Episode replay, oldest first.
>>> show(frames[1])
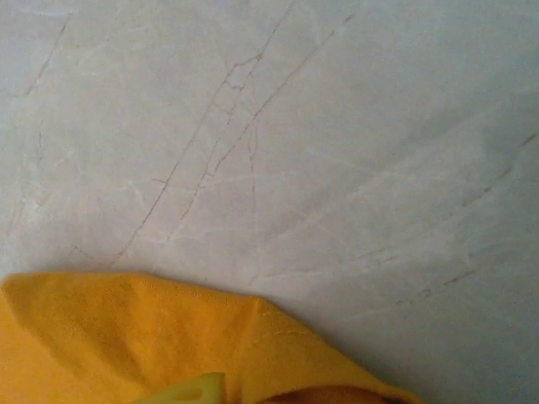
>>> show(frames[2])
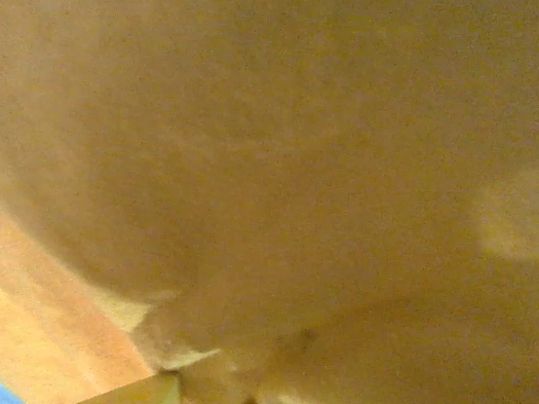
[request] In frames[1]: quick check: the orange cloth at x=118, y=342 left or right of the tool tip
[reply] Left.
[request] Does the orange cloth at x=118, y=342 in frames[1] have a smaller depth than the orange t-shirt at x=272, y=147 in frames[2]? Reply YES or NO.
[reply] NO.
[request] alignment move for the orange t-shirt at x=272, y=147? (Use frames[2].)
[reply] 4 millimeters right and 58 millimeters up.
